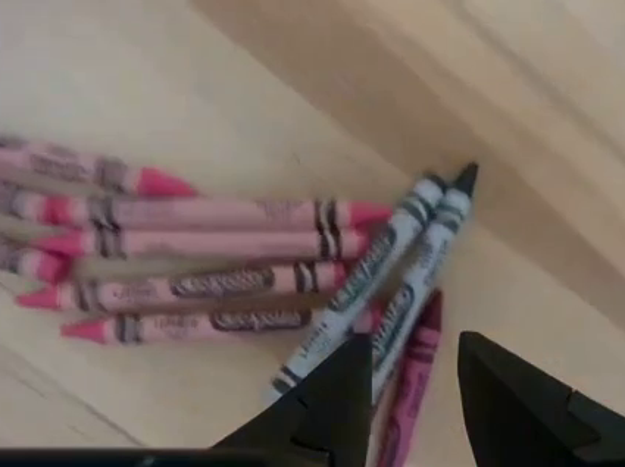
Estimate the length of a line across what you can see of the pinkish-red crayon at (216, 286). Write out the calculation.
True size ≈ 9.4 cm
Edges: (18, 303), (345, 276)
Size in pixels = √((345 − 18)² + (303 − 276)²) = 328 px
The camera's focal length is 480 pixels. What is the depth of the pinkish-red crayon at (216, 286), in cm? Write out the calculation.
Distance = focal length × true size / size in pixels = 480 × 9.4 / 328 = 13.8 cm
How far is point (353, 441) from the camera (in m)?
0.07
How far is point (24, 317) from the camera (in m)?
0.14
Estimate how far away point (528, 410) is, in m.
0.07
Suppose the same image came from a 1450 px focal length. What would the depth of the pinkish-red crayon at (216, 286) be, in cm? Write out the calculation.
Distance = focal length × true size / size in pixels = 1450 × 9.4 / 328 = 41.6 cm
